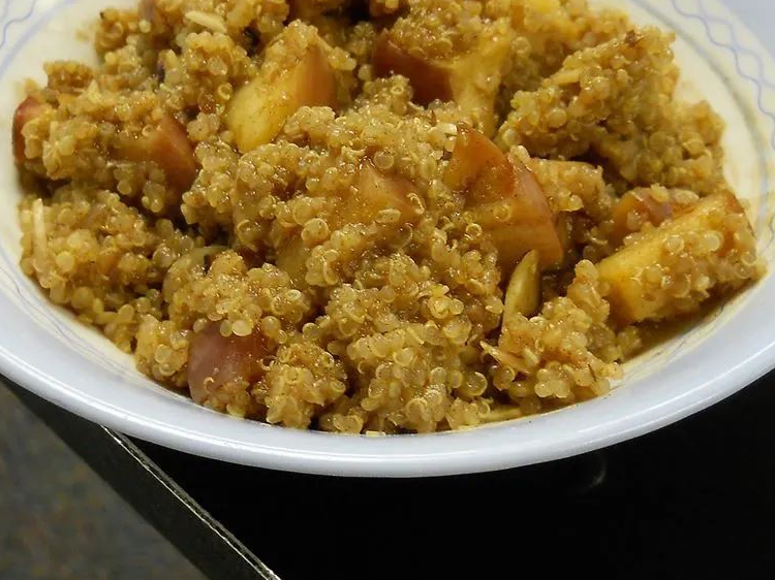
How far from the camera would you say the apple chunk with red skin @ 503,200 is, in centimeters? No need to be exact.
Close to 26 centimeters.
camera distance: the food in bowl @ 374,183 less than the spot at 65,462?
yes
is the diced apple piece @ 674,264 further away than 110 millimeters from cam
yes
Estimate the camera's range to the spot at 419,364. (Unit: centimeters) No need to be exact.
Somewhere near 24 centimeters.
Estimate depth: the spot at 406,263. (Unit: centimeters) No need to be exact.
Looks like 25 centimeters.
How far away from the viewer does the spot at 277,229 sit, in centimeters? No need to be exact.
Looks like 25 centimeters.
